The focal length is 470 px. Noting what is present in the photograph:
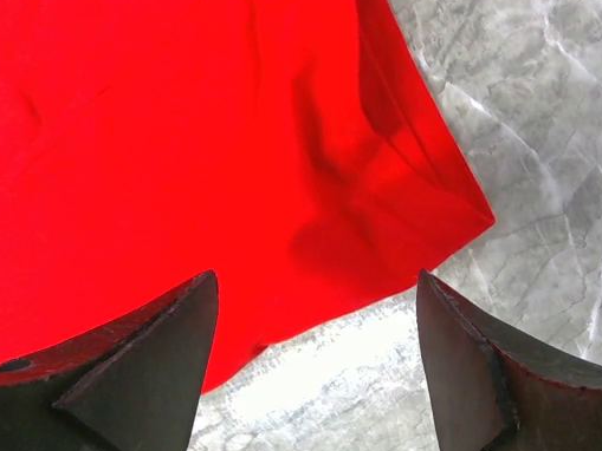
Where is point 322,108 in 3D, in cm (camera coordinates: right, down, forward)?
(0.9, -4.8, 18.9)

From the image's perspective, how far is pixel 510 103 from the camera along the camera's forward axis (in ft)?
0.56

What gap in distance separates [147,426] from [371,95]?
140mm

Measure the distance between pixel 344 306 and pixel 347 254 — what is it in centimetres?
2.4

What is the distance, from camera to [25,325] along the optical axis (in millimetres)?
263

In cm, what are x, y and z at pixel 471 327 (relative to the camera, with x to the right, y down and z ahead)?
(3.5, 2.1, 9.4)

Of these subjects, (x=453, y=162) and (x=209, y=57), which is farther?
(x=209, y=57)

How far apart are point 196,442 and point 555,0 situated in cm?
25.7

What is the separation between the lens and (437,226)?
18.4 cm

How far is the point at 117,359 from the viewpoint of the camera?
84mm

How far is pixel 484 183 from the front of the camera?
178 millimetres

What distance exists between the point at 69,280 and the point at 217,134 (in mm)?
116

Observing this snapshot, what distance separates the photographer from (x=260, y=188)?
0.670 feet

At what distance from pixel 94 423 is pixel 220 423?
17.7 cm

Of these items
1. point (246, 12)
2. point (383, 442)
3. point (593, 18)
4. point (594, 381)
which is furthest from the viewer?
point (383, 442)

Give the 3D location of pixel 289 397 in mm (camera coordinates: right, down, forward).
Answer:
(-6, 83, 223)

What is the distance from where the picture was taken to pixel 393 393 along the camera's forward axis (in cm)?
20.6

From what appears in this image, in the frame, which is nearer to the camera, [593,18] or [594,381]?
[594,381]

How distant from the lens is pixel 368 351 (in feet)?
0.68

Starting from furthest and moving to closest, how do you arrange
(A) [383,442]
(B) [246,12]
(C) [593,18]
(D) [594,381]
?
(A) [383,442] → (B) [246,12] → (C) [593,18] → (D) [594,381]

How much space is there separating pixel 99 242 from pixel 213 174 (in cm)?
7.4

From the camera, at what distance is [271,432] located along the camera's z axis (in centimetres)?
23.0

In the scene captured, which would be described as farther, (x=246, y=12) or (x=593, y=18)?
(x=246, y=12)
